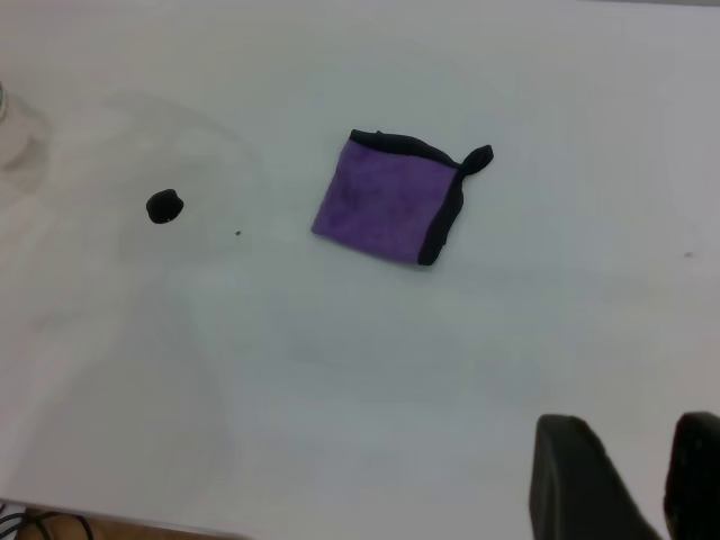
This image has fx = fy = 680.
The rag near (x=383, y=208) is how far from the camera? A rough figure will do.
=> 59 centimeters.
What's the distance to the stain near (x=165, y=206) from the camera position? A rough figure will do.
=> 61 centimeters.
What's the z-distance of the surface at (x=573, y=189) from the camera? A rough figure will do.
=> 59 centimeters.
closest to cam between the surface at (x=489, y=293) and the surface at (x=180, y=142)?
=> The surface at (x=489, y=293).
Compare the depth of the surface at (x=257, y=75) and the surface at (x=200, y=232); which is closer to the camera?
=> The surface at (x=200, y=232).
